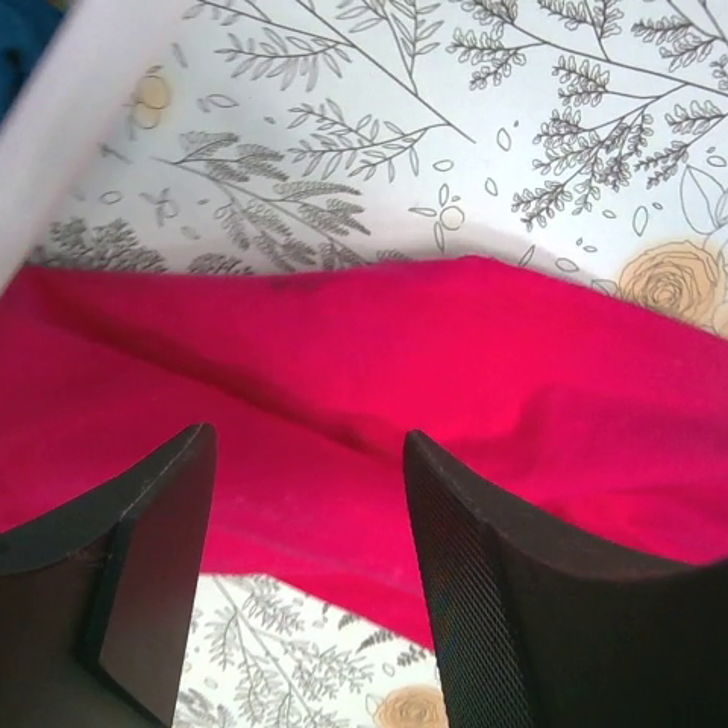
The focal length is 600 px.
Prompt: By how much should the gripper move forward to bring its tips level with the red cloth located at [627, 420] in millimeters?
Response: Counting only the direction the gripper points, the red cloth located at [627, 420] is ahead of the jaw tips by 47 mm.

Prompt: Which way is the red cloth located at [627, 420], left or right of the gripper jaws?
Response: The red cloth located at [627, 420] lies to the gripper's right.

